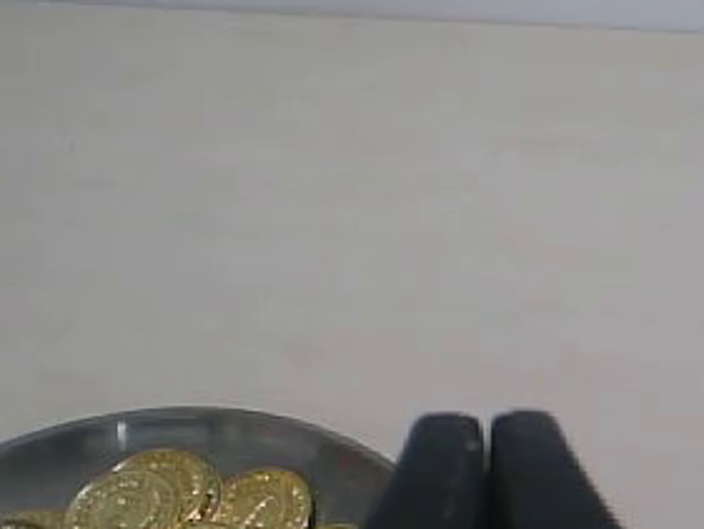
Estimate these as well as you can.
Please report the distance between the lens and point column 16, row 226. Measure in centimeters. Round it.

From the viewpoint of this photo, point column 16, row 226 is 55cm away.

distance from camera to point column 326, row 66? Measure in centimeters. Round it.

The depth of point column 326, row 66 is 66cm.

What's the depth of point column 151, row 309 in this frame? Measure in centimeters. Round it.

The range from the camera to point column 151, row 309 is 49cm.

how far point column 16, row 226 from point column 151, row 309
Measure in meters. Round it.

The distance of point column 16, row 226 from point column 151, row 309 is about 0.09m.

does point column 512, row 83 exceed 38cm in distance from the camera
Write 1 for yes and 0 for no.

1

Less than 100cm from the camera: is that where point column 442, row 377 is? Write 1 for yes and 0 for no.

1

